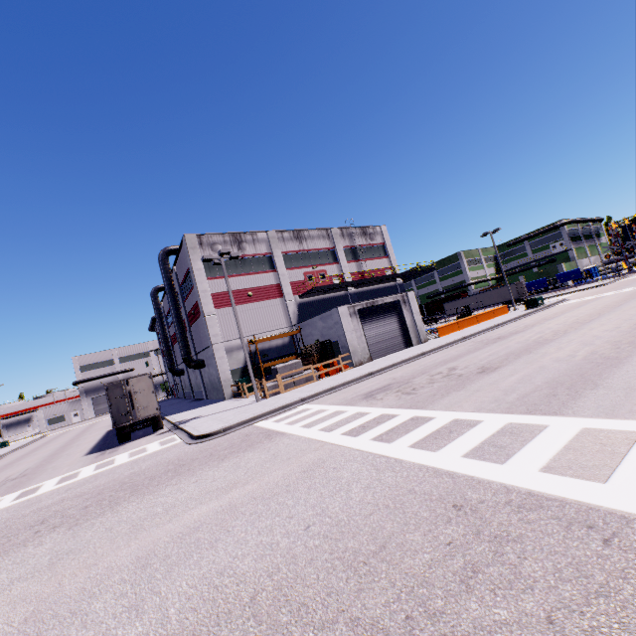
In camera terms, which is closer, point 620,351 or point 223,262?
point 620,351

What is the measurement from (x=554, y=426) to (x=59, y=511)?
45.2 ft

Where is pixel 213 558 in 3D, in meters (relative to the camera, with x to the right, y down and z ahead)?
(-1.68, 3.85, 5.09)

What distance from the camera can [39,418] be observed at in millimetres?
69812

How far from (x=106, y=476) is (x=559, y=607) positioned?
49.1 ft

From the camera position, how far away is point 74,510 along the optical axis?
9562mm

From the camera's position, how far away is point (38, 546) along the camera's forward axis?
299 inches

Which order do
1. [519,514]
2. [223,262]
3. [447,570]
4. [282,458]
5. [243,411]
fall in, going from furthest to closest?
[223,262] > [243,411] > [282,458] > [519,514] > [447,570]

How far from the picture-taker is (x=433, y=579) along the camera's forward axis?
139 inches

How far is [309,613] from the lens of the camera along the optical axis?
3.54m

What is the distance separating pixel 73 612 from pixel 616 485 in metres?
7.91

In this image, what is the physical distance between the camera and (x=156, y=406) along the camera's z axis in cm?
2097

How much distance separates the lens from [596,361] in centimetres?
990

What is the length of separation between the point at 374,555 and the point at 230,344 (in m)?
25.6

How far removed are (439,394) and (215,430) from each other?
32.4 ft

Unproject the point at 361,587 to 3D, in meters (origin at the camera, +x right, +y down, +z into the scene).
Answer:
(0.50, 3.14, 3.70)

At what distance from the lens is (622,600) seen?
2773 millimetres

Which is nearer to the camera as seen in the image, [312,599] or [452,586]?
[452,586]

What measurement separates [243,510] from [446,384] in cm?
886

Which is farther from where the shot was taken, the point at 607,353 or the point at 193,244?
the point at 193,244

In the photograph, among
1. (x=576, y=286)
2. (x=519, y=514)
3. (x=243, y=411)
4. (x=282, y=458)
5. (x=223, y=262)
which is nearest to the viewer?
(x=519, y=514)

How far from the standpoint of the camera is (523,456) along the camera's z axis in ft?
18.2

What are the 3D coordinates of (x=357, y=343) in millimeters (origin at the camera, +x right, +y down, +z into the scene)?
(3090, 1995, 25031)
